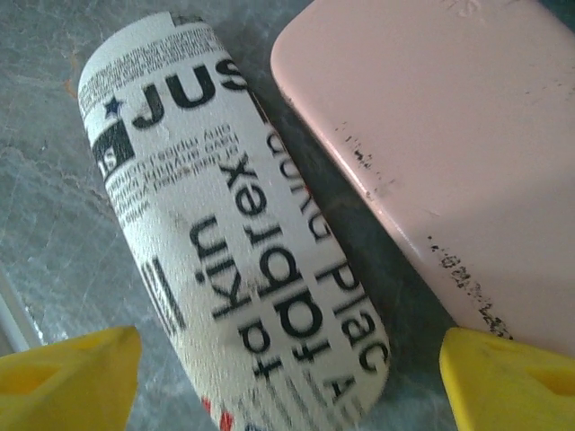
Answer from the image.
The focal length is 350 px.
What's the hand-relative offset to the pink case at (431, 153)?
Right by 3.7 cm / up by 4.6 cm / forward by 2.2 cm.
The roll at (238, 224) is how far from the camera?
10.2 cm.
For a straight-on approach to the roll at (238, 224), what lateral and vertical repositioning does the gripper need first?
Left by 1.6 cm / up by 2.5 cm.
